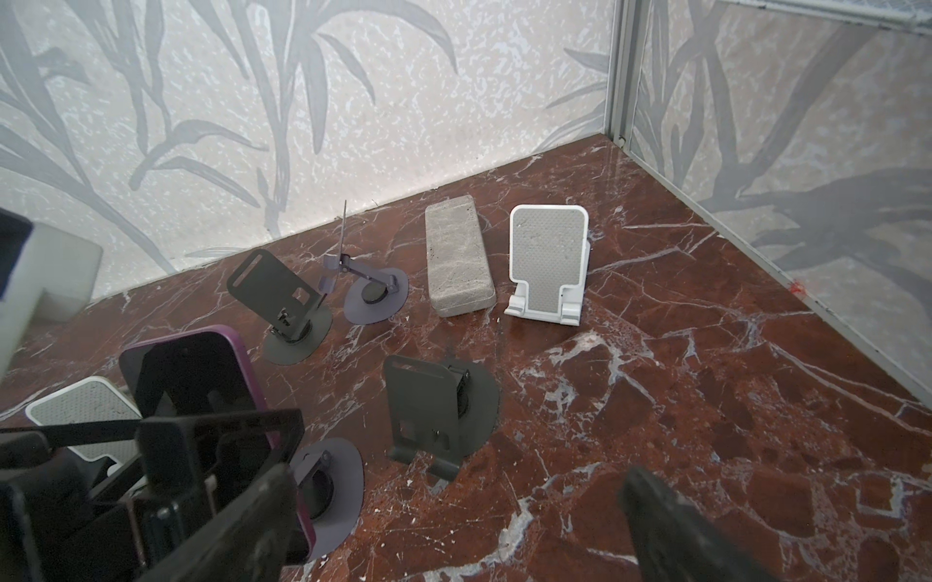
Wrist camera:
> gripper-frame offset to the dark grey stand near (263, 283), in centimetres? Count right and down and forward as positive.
[-19.7, 5.2, 23.7]
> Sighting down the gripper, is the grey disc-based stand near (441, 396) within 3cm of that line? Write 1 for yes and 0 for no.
0
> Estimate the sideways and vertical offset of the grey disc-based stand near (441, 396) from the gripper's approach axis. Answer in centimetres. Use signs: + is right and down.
[-1.1, 7.3]
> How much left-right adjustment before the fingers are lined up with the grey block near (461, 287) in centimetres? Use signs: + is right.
0.3
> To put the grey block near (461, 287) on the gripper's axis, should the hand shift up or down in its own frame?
down
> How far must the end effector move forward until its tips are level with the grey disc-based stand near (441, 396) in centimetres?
11.0
